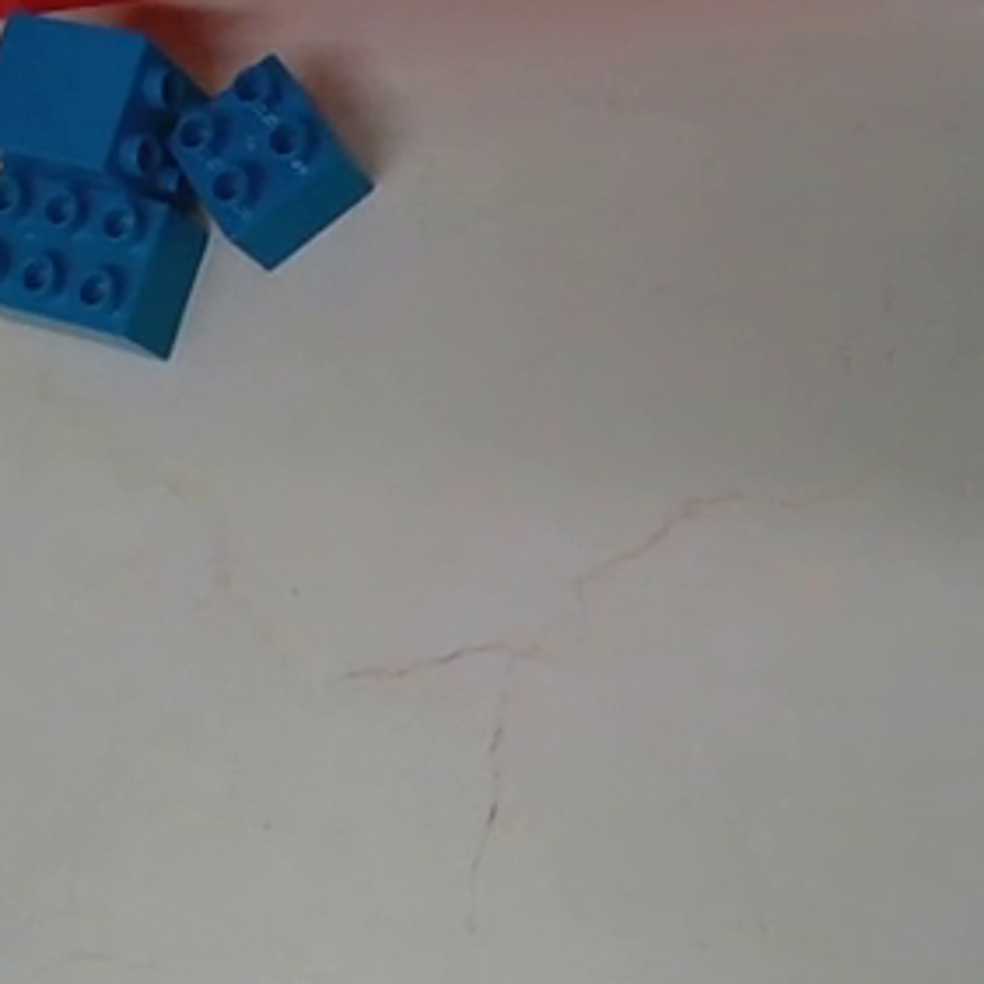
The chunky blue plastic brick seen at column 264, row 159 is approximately 3.1 centimeters in width.
